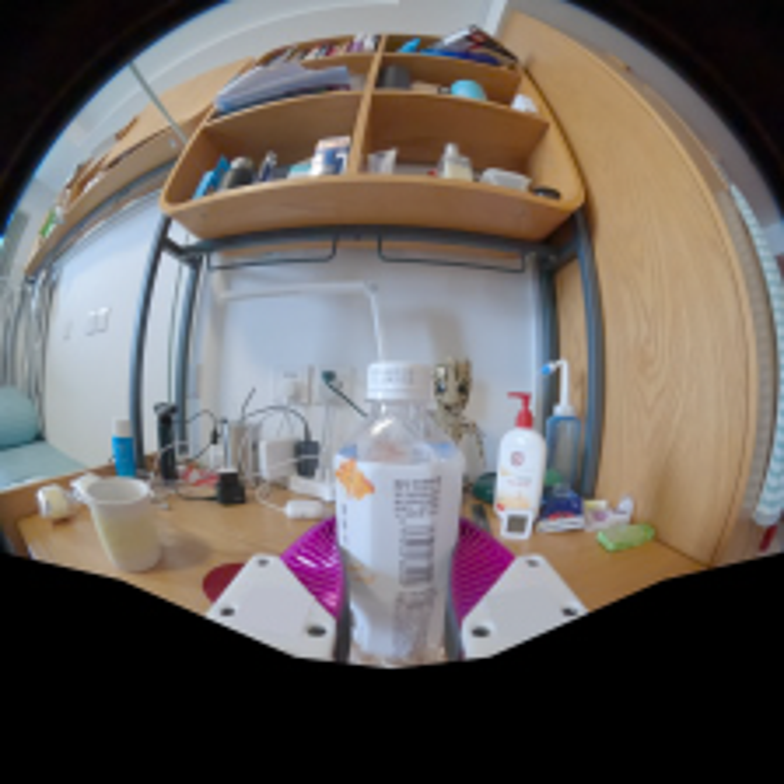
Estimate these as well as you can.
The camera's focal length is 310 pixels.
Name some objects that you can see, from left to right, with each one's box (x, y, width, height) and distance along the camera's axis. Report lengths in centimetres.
blue packet: [192, 158, 39, 42], 41.0 cm
dark red round coaster: [203, 564, 42, 38], 22.1 cm
black power adapter: [217, 469, 28, 35], 42.7 cm
black power adapter: [294, 438, 24, 42], 53.6 cm
small wooden figurine: [434, 357, 52, 123], 49.0 cm
white lotion pump bottle: [494, 392, 52, 147], 40.0 cm
blue packet: [539, 486, 45, 32], 41.7 cm
clear blue pump bottle: [542, 360, 39, 134], 48.0 cm
green plastic packet: [595, 522, 59, 31], 27.9 cm

